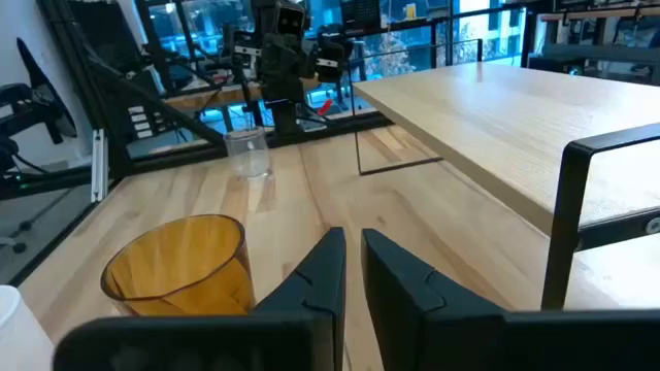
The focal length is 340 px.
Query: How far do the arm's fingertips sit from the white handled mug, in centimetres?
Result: 26.7 centimetres
